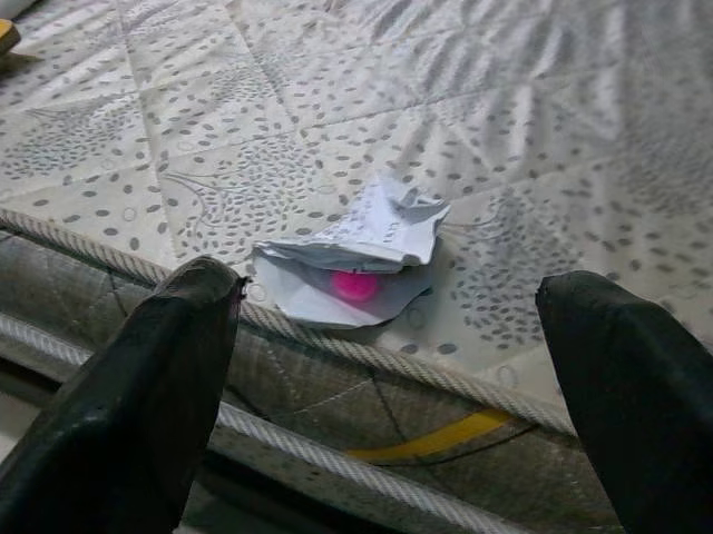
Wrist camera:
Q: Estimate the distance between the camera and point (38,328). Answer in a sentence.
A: The range from the camera to point (38,328) is 28.4 cm.
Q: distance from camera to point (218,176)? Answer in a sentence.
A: Looking through the camera, point (218,176) is about 28.9 cm away.
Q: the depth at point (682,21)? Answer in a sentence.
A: The camera's distance to point (682,21) comes out to 45.3 cm.
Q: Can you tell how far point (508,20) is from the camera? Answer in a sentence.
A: Point (508,20) appears at a camera distance of 44.4 cm.
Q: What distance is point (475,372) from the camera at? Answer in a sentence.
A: The depth of point (475,372) is 20.4 cm.
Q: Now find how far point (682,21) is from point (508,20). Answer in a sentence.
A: Taking depth into account, point (508,20) and point (682,21) are 17.7 cm apart.
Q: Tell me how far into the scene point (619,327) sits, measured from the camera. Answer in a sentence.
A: The camera's distance to point (619,327) comes out to 7.2 cm.
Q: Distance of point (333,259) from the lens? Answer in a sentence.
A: Point (333,259) has a depth from the camera of 20.9 cm.
